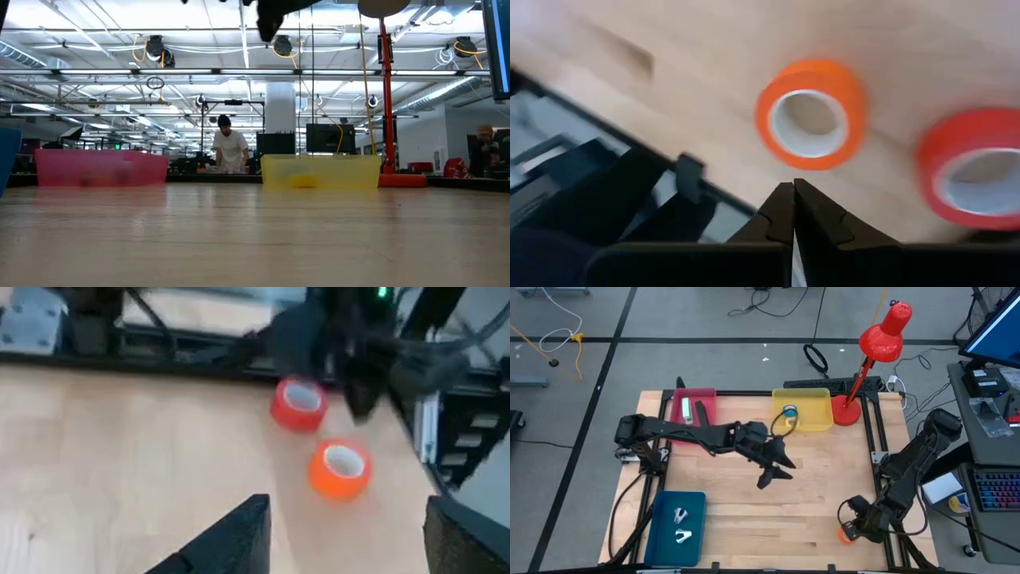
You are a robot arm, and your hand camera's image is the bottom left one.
Input: Along the gripper's pointing direction, would the orange roll near (339,468) lie beyond a 60cm advance? (yes/no)
Output: No.
